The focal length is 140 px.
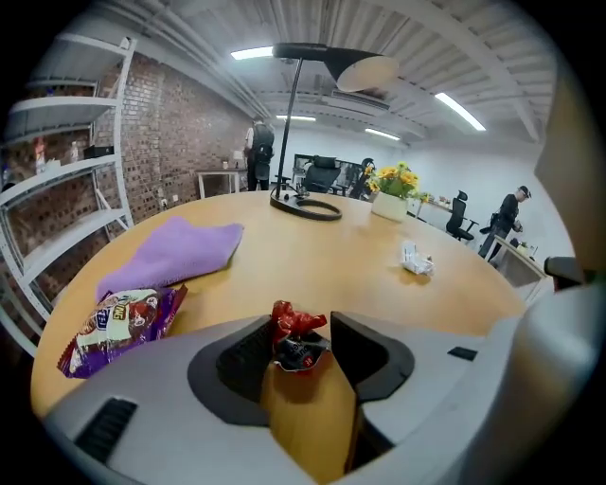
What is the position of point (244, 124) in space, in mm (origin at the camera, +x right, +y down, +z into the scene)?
(-1694, -3518, 3374)

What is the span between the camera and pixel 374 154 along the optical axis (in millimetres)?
4630

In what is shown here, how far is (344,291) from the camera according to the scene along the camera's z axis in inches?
5.90

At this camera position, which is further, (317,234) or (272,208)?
(272,208)

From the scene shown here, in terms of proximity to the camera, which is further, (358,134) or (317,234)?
(358,134)

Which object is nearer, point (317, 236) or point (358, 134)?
point (317, 236)

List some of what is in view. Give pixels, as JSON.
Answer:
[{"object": "crumpled red candy wrapper", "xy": [294, 328]}]

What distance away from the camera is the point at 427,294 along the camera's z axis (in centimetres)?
15.1

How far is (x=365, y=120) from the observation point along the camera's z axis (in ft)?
12.186

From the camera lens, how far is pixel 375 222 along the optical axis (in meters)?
0.385

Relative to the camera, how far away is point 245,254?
0.186m

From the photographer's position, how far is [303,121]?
163.87 inches

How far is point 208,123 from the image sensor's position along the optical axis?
1.998 metres

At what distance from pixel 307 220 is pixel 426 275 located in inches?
10.04

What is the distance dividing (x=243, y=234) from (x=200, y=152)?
119.21 inches

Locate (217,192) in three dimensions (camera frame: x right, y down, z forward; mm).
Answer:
(-1933, -1152, 2909)

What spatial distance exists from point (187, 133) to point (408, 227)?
3.038 metres

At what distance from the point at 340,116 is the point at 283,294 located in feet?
19.264
